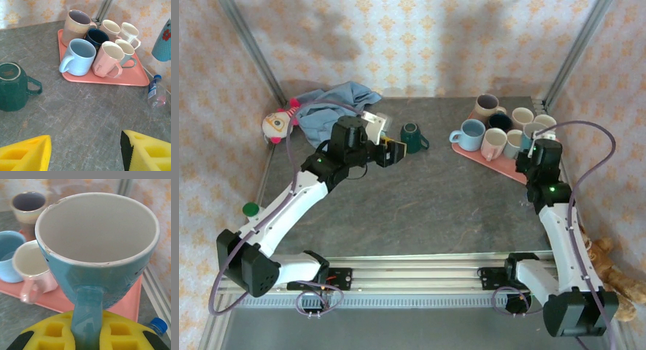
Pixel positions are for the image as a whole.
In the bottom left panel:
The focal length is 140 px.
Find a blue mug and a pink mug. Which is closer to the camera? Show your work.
Blue mug: pixel (96, 250), depth ≈ 14.4 cm
Pink mug: pixel (34, 271), depth ≈ 25.0 cm
Comparison: 14.4 < 25.0
Answer: blue mug
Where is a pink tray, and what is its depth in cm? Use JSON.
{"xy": [61, 302], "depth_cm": 32.7}
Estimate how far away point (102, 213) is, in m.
0.124
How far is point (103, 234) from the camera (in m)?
0.135
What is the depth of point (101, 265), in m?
0.068
